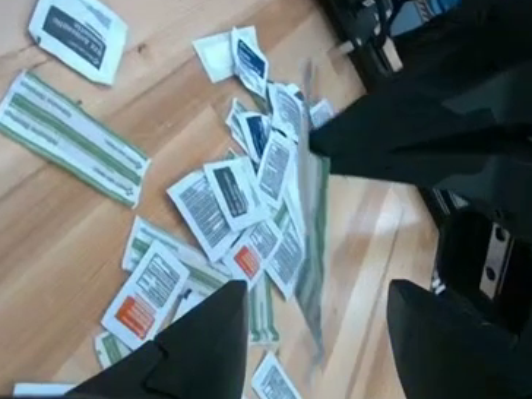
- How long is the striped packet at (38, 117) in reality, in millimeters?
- 83 millimeters
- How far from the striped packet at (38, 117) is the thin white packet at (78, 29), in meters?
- 0.066 meters
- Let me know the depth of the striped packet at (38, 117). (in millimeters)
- 244 millimeters
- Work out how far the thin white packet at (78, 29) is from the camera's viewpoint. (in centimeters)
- 27.5 centimeters
